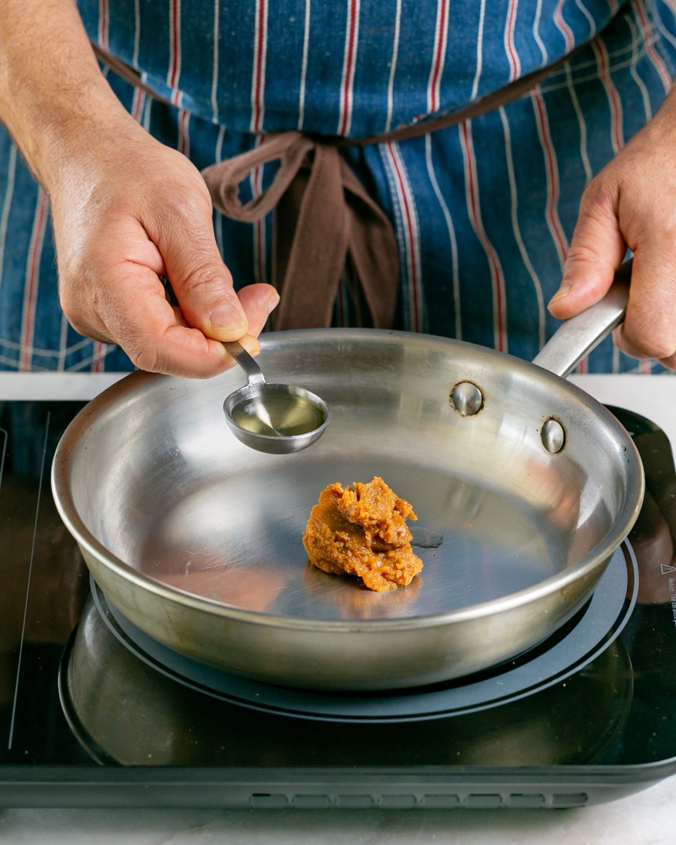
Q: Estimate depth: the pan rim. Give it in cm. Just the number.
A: 49.9
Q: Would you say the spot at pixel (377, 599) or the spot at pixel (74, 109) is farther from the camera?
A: spot at pixel (74, 109)
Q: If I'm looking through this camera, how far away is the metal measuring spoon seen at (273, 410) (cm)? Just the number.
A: 65.8
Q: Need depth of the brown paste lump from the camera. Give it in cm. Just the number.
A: 59.9
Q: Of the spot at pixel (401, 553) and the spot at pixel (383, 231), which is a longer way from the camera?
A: spot at pixel (383, 231)
